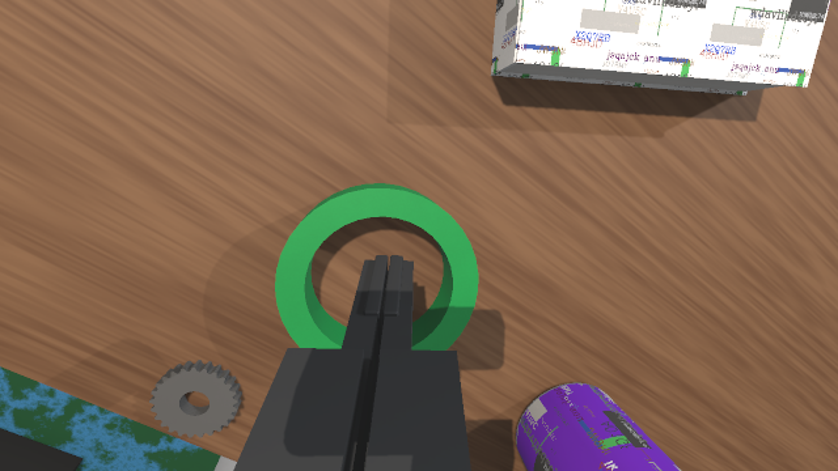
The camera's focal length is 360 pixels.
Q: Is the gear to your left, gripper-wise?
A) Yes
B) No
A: A
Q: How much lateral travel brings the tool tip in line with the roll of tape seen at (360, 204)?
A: 1.7 cm to the left
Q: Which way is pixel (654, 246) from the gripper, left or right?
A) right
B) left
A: A
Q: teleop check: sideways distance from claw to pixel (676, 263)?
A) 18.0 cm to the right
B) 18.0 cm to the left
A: A
